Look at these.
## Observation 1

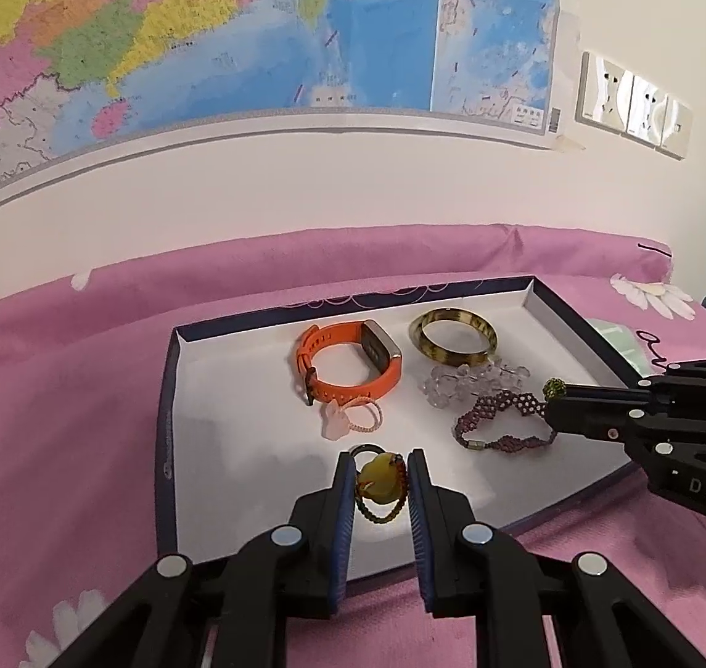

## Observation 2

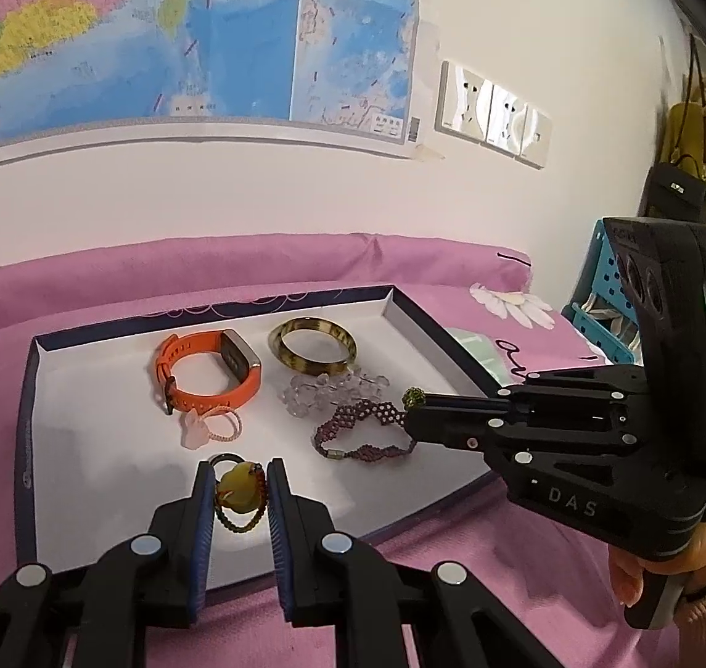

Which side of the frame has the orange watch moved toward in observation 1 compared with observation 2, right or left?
right
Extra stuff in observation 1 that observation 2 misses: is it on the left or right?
left
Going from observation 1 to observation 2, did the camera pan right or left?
right
